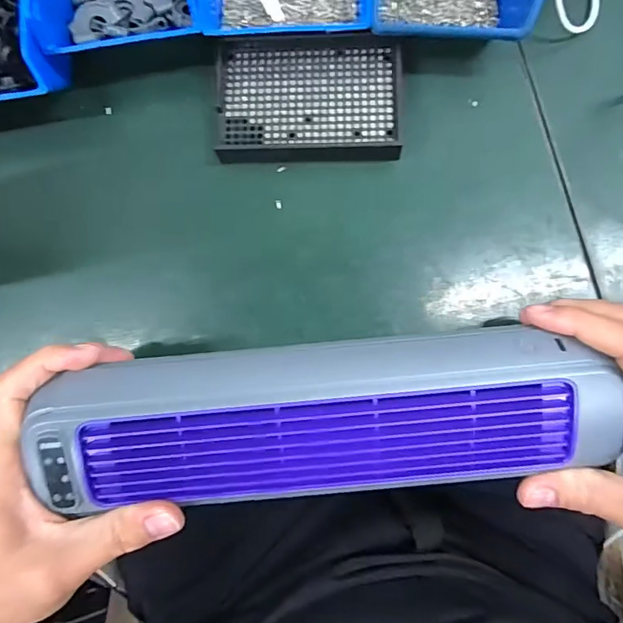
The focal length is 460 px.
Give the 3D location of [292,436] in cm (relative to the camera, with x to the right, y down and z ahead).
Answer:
(-1.0, 6.3, 24.1)

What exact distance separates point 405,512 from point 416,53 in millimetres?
373

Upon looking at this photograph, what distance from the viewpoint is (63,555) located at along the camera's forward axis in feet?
0.77

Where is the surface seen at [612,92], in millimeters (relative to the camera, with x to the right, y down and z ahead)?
(227, -166, 340)

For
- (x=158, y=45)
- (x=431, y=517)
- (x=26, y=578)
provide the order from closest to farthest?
(x=26, y=578)
(x=158, y=45)
(x=431, y=517)

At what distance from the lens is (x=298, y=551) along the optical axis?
41.5 centimetres

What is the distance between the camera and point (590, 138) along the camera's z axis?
0.33 m

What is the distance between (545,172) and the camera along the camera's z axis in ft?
1.08

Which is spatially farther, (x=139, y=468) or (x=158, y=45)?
(x=158, y=45)

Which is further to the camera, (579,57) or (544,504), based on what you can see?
(579,57)

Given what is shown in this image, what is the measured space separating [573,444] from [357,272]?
0.17 meters

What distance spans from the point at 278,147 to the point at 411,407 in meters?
0.21

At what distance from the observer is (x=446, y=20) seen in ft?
1.09

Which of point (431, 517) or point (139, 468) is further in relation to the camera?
point (431, 517)

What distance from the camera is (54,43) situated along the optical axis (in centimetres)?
31.9

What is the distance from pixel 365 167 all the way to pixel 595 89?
0.612 feet

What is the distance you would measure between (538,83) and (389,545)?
0.38 metres

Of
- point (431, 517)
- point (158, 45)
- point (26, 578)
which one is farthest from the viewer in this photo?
point (431, 517)

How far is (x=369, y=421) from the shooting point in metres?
0.24

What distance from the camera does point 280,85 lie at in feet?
1.10

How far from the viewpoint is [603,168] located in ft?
1.09

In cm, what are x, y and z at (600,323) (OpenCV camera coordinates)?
(14.2, 0.5, 23.0)

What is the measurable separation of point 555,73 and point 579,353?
23.0 cm
